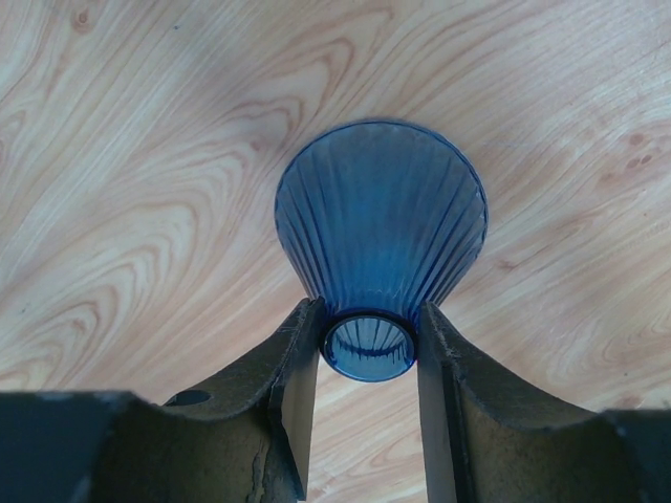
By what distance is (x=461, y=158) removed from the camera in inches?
7.26

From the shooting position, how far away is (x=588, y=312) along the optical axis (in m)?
0.231

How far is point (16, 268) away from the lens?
0.784ft

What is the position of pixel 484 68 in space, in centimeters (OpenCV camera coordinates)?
(5.7, -7.0, 16.9)

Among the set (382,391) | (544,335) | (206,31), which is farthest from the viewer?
(382,391)

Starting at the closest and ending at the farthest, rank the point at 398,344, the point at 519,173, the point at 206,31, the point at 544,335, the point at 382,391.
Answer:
the point at 398,344, the point at 206,31, the point at 519,173, the point at 544,335, the point at 382,391

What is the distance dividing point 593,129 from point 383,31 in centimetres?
9.5

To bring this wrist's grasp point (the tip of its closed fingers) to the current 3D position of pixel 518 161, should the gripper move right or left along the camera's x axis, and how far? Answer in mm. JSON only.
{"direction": "right", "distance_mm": 67}

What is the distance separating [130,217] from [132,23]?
0.276 feet

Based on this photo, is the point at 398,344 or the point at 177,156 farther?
the point at 177,156

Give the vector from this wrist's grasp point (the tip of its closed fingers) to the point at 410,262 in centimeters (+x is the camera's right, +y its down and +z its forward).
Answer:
(1.4, -1.5, 0.4)

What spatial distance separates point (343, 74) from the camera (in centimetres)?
17.5

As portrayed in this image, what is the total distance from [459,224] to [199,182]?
114mm

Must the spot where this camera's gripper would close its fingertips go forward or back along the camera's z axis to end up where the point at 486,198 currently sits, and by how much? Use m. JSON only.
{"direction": "forward", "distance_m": 0.047}

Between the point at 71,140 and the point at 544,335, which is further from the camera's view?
the point at 544,335

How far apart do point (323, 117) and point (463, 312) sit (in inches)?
4.89

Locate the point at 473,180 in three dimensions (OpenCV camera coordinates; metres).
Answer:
(0.058, -0.030, 0.185)

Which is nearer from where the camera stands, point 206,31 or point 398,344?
point 398,344

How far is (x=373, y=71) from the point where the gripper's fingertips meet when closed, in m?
0.091

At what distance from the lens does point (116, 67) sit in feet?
0.591

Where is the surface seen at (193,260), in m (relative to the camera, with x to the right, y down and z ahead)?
(-0.069, 0.004, 0.228)

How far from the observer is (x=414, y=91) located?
0.578 ft

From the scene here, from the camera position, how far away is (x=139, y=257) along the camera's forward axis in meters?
0.229

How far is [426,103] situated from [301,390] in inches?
4.97

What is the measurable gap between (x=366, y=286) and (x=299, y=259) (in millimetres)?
34

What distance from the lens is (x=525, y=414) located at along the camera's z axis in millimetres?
62

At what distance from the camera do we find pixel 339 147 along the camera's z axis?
181 millimetres
